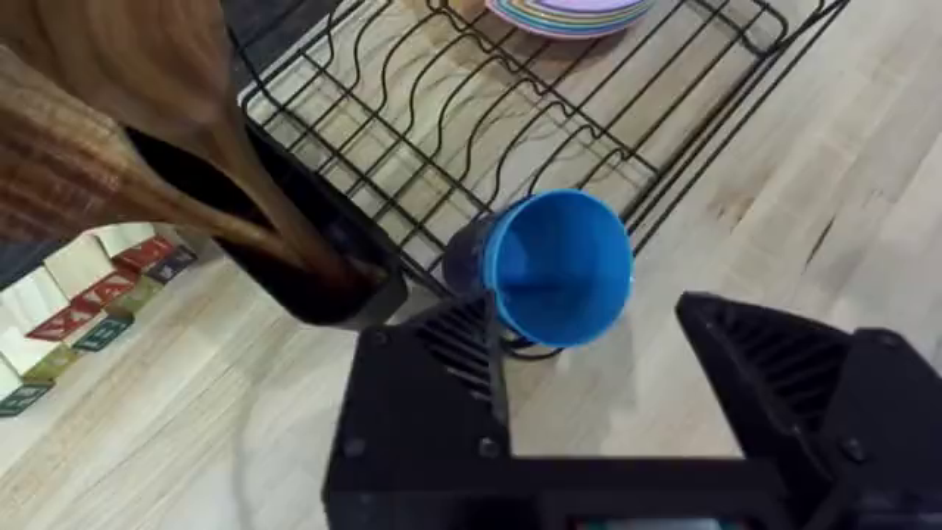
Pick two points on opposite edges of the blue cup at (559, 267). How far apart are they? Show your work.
Physical span ≈ 8.2 cm
Endpoints: (487, 219), (622, 309)
Span in the image = √((622 − 487)² + (309 − 219)²) = 162 px
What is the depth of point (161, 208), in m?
0.232
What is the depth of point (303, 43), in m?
0.427
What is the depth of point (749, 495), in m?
0.100
